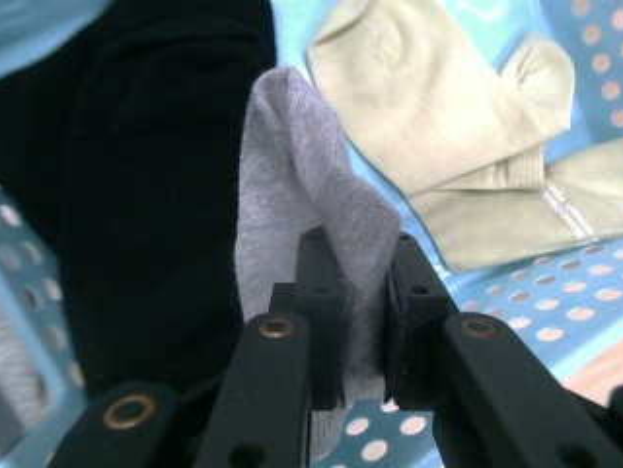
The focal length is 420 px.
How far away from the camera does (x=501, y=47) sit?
21.8 centimetres

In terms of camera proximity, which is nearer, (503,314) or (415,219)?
(503,314)

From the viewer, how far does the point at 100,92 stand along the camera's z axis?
0.159 meters

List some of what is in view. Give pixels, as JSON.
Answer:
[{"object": "grey sock", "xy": [306, 195]}]

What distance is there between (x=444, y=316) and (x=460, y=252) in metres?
0.140

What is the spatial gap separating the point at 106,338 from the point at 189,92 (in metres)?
0.100

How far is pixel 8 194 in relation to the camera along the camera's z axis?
0.151 meters

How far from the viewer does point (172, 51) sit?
16.2 cm

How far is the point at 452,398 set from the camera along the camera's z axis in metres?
0.071

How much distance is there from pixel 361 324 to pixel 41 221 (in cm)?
13.3

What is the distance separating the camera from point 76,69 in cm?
15.6

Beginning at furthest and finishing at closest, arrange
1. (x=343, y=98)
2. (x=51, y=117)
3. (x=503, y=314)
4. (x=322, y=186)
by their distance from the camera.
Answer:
(x=343, y=98) > (x=503, y=314) > (x=51, y=117) > (x=322, y=186)

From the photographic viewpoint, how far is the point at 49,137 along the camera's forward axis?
152mm

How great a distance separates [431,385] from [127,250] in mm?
130

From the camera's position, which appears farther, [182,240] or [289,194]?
[182,240]

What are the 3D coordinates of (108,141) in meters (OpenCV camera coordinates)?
(-0.077, -0.035, 0.161)

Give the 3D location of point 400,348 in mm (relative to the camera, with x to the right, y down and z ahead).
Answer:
(17, 22, 80)

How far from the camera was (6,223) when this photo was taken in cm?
14.5
